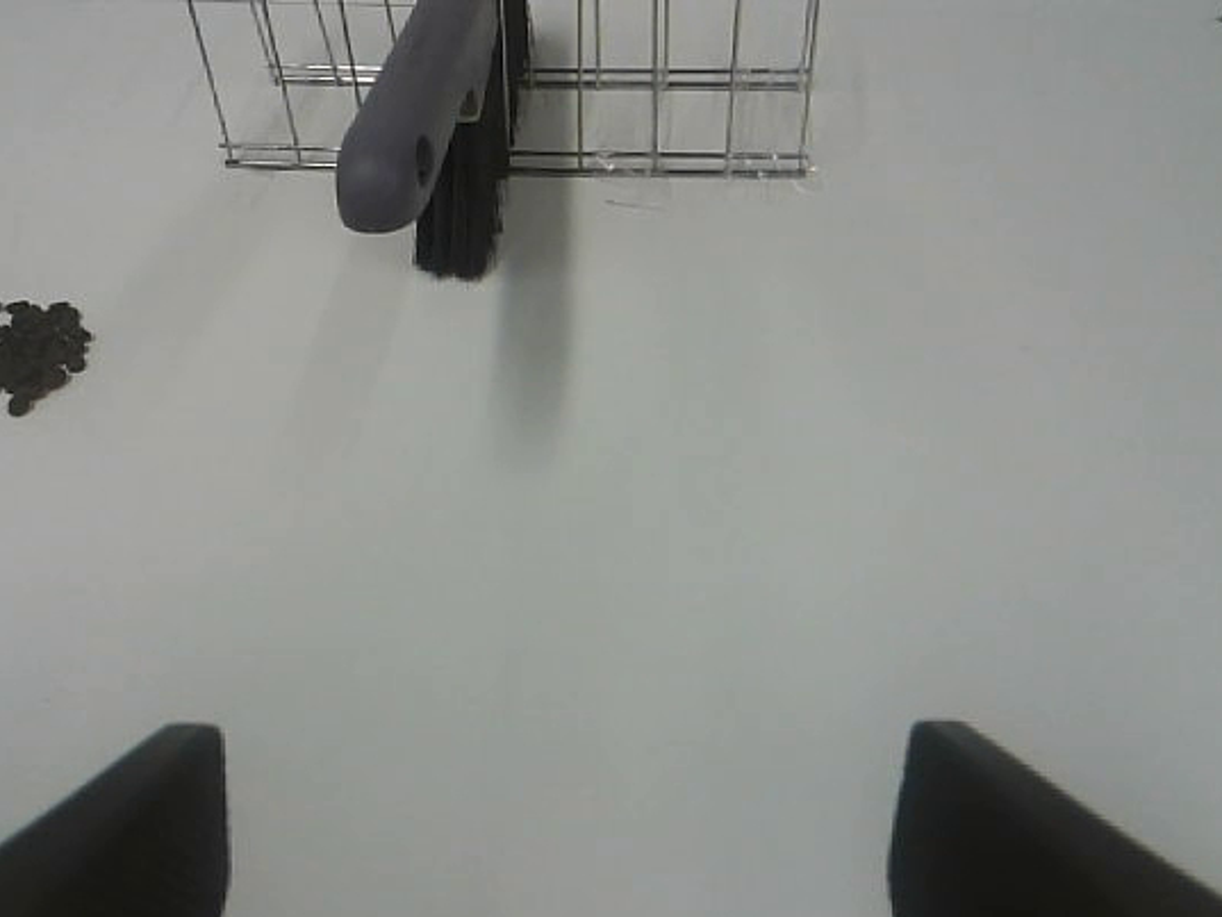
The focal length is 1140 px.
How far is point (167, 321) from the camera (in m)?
0.517
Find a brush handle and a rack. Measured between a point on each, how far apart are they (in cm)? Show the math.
Brush handle: pixel (394, 146), depth ≈ 32.7 cm
Rack: pixel (674, 89), depth ≈ 61.6 cm
Gap across the image ≈ 16.3 cm
Depth gap = 61.6 − 32.7 = 28.9 cm
Distance = √(gap across the image² + depth gap²) = √(16.3² + 28.9²) = 33.2 cm
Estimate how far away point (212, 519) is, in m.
0.445
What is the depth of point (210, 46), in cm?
66.0
